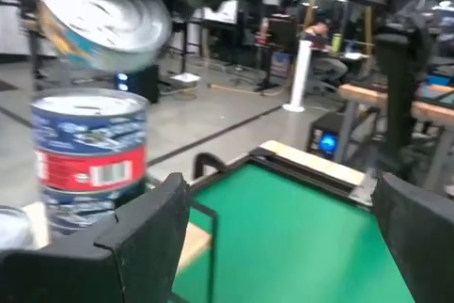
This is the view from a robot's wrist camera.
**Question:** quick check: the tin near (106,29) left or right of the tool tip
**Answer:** Left.

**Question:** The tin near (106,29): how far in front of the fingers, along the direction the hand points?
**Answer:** ~13.2 centimetres.

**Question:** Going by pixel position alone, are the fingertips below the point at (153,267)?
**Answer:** No.

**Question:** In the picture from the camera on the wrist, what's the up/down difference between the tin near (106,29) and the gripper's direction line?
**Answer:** 5.3 centimetres up.

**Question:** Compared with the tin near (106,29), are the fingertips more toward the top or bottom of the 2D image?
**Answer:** Bottom.

